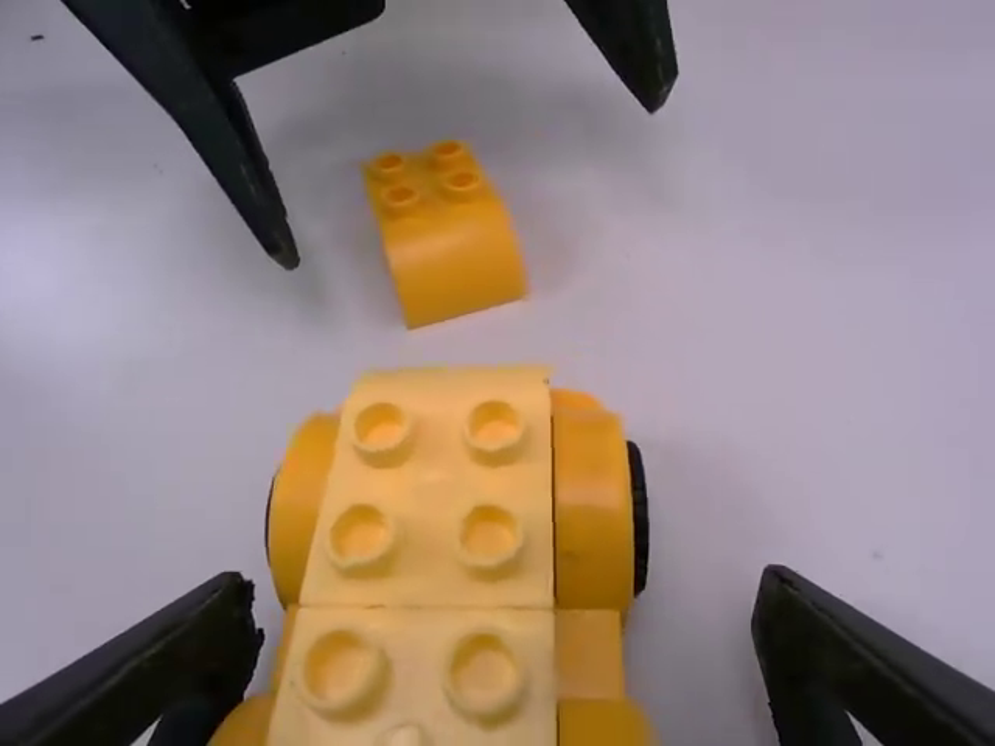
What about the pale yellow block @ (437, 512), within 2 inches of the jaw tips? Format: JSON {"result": true}
